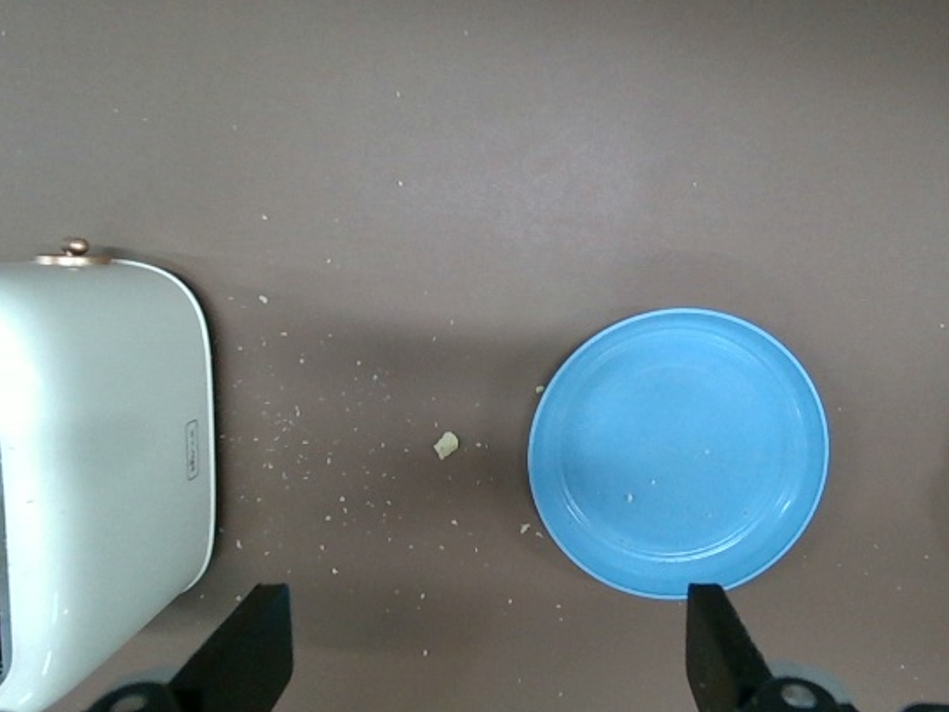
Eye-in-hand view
Does moving the gripper forward 7cm result in the fingertips passing the toaster? -> Nope
which direction does the toaster need to be dragged to reach the blue plate seen at x=679, y=441, right or left? -> Right
